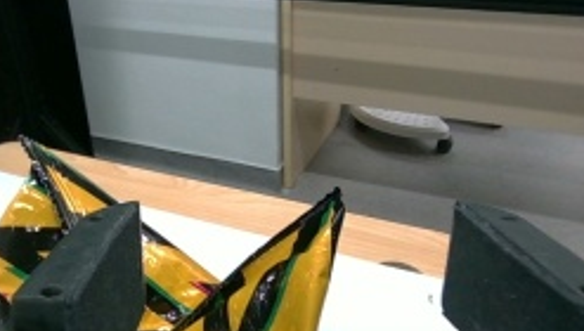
**Give the depth of the spot at pixel (x=50, y=3) relative to the camera.**
Approximately 137 cm

**What distance is the spot at pixel (x=358, y=79) from the camera at?**
Approximately 148 cm

**Quick one: depth of the spot at pixel (x=332, y=88)?**
Approximately 151 cm

